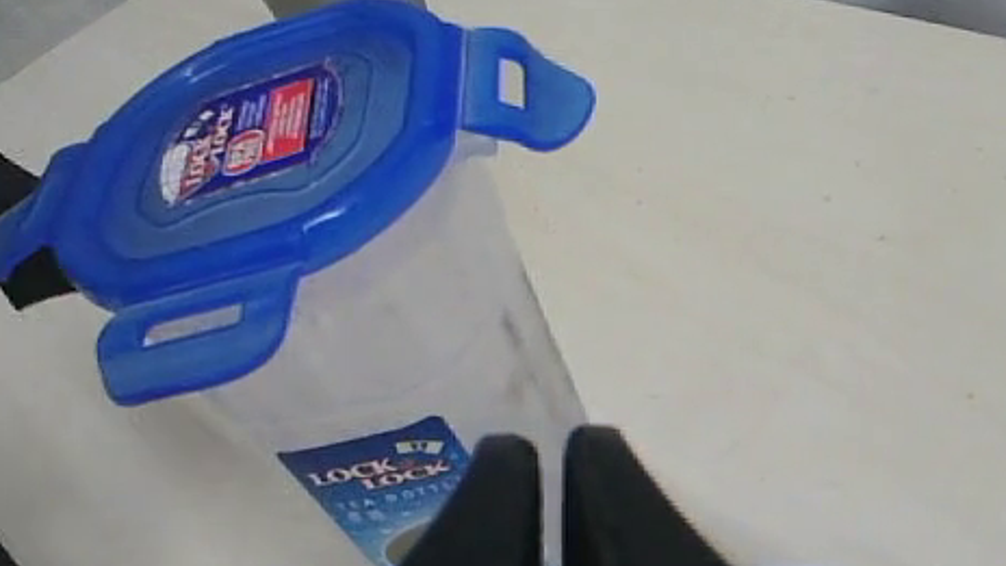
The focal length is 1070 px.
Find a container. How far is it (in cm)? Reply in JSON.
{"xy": [289, 237], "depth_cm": 18.1}
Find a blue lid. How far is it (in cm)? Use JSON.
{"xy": [265, 157], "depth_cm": 20.3}
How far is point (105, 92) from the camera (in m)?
0.697
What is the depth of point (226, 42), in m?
0.245
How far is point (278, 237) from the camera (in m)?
0.181
